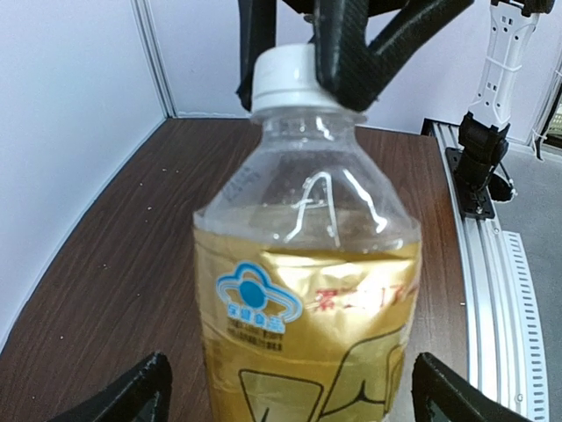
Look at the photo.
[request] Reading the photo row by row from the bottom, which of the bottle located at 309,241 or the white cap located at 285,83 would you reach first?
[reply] The bottle
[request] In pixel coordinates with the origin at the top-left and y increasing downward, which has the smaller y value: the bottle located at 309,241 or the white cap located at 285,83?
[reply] The white cap
